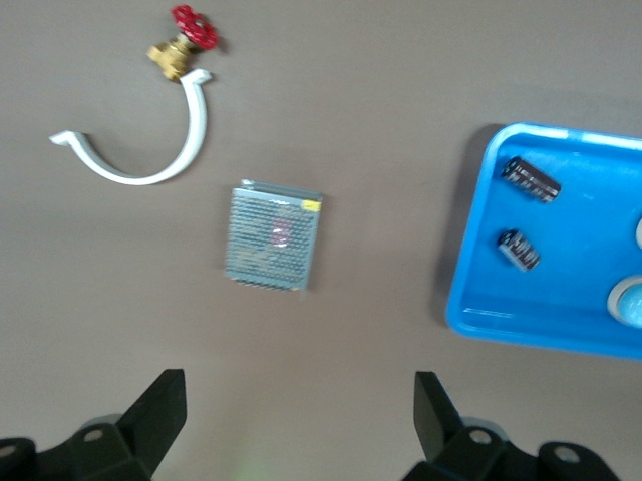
Operator: Could you estimate how far the white C-shaped bracket is from the gripper's fingertips in each direction? Please give signed x, y, z in m, where the axes are x right, y up, z backward.
Robot: -0.129, 0.246, -0.261
Operator: pos of the red handwheel relative to cam, x right, y up, z backward, in m
Robot: -0.135, 0.227, -0.398
Operator: Measured from the camera, what are the coordinates of the dark cylindrical electrolytic capacitor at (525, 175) along x right, y up, z backward? Please use m.
Robot: 0.227, 0.078, -0.437
